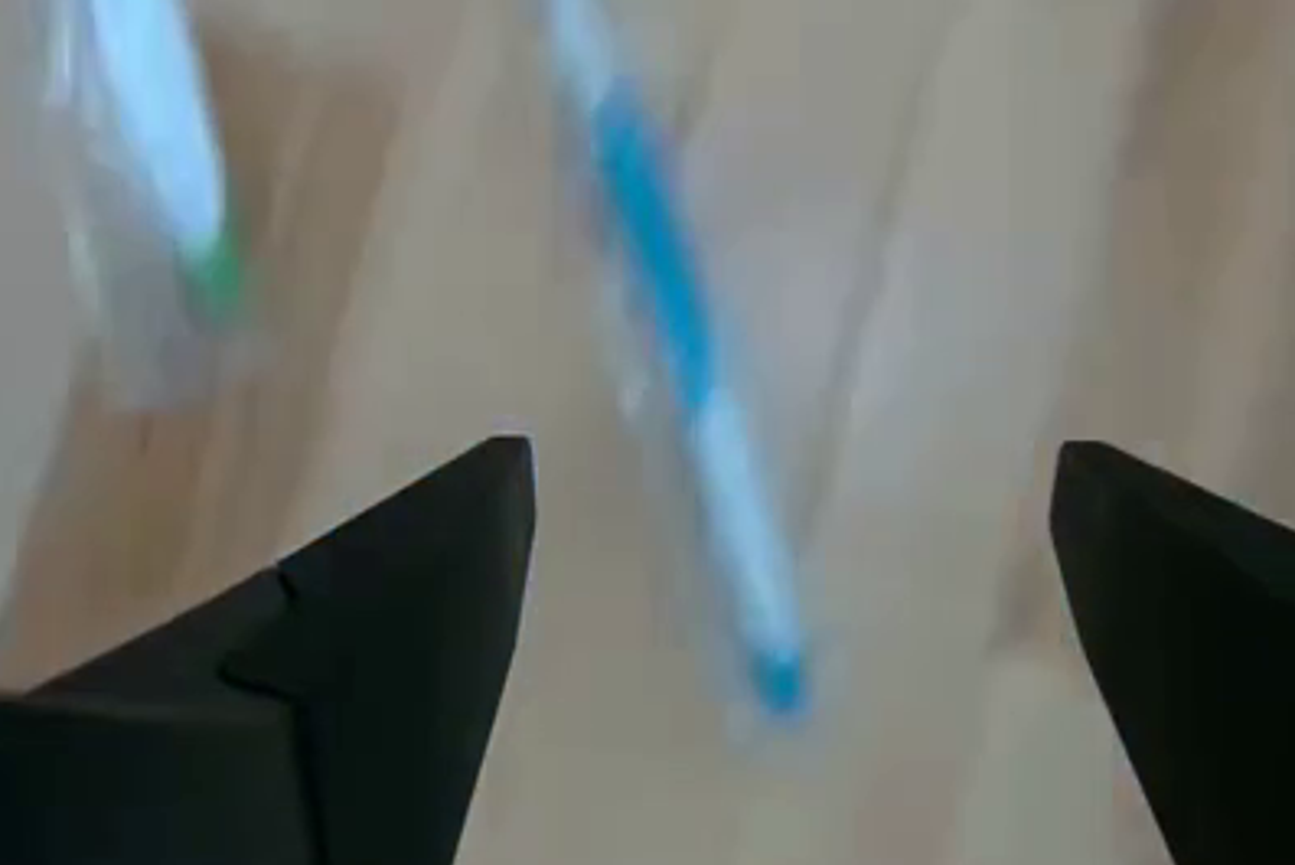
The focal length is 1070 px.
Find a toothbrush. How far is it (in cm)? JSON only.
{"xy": [141, 34], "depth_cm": 17.5}
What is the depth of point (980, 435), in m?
0.21
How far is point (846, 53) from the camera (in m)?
0.21
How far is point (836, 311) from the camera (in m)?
0.21
